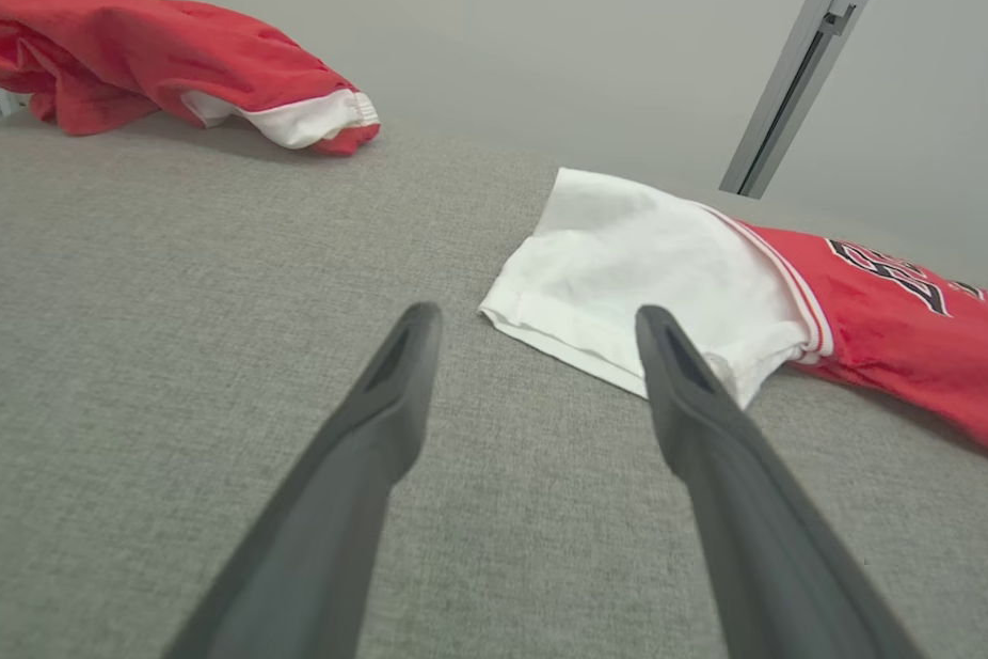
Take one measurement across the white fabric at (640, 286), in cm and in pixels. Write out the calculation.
Real span ~ 12.6 cm
Edges: (532, 235), (792, 358)
Apparent span = sqrt((792 - 532)**2 + (358 - 235)**2) = 288 px
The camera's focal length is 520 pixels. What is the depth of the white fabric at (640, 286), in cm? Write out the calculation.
Distance from the camera = focal length * real span / apparent span = 520 * 12.6 / 288 = 22.8 cm
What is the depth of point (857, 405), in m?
0.232
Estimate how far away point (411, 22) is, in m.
0.636
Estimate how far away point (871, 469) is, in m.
0.206
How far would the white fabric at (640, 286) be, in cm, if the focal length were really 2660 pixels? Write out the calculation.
Distance from the camera = focal length * real span / apparent span = 2660 * 12.6 / 288 = 116.4 cm
